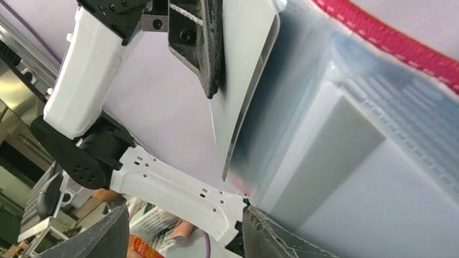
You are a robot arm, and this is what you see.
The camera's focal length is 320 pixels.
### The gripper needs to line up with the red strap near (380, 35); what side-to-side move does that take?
Right: 4.4 centimeters.

